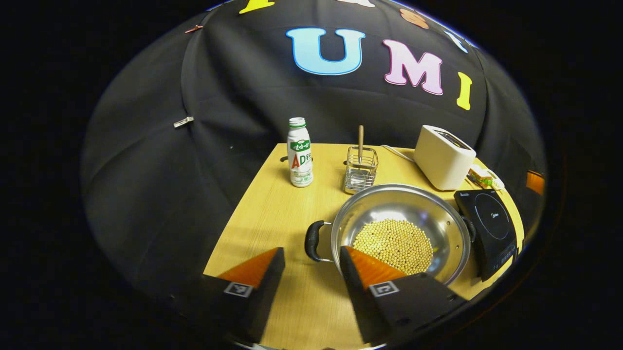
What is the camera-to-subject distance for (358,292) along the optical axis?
0.233ft

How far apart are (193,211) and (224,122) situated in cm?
48.4

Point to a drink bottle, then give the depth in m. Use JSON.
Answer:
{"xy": [299, 153], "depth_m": 0.378}

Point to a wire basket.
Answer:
(360,170)

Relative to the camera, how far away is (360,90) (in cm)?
53.0

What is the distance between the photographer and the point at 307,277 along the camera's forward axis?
0.226 metres

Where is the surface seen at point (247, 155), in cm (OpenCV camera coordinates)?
(-32.9, -13.1, 72.2)

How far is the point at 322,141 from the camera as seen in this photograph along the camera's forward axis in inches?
27.97

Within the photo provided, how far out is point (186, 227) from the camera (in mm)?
491

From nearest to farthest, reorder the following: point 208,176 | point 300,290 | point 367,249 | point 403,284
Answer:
1. point 403,284
2. point 300,290
3. point 367,249
4. point 208,176

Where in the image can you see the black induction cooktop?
(491, 226)

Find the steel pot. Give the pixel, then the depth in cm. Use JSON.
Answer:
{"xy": [404, 204], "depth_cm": 31.4}

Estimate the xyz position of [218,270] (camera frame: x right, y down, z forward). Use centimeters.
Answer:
(-19.5, 21.2, 21.8)

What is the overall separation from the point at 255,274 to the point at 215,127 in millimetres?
719

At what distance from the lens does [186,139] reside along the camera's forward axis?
48.6cm

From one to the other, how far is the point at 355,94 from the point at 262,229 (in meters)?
0.636

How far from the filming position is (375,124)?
0.638 m

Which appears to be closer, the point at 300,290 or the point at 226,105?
the point at 300,290

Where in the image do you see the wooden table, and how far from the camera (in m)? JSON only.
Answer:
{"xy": [272, 209], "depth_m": 0.369}

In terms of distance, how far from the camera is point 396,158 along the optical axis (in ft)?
1.800

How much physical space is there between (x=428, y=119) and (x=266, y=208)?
836 mm

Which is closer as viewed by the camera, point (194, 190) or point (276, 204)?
point (276, 204)
